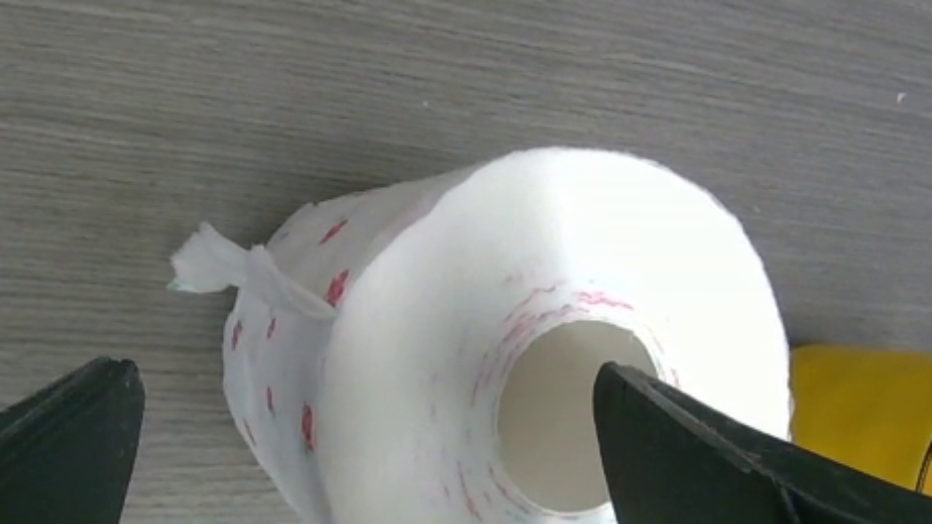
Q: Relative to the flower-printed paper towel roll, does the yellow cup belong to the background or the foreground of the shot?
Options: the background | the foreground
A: the background
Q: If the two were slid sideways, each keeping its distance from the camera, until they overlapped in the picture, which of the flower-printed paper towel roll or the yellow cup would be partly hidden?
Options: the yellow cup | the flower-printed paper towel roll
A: the yellow cup
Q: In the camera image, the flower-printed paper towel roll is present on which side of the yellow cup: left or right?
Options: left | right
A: left
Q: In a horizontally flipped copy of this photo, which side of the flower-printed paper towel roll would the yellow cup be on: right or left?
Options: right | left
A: left
